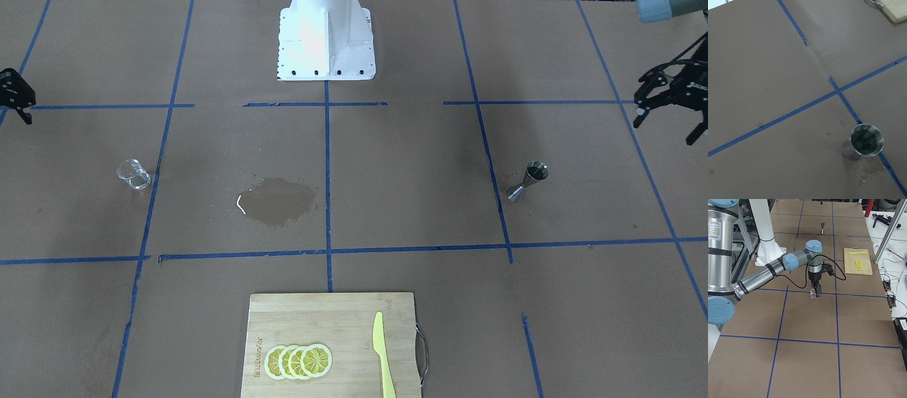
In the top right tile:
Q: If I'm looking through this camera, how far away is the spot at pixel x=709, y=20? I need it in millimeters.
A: 510 millimeters
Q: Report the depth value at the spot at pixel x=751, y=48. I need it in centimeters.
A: 47.4 centimeters
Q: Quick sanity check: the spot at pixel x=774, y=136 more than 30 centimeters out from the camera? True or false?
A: true
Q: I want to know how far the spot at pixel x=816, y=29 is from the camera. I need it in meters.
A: 0.484 meters
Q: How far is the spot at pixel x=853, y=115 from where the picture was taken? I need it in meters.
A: 0.405 meters
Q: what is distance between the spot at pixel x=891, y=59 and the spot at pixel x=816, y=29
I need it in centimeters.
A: 19.3 centimeters
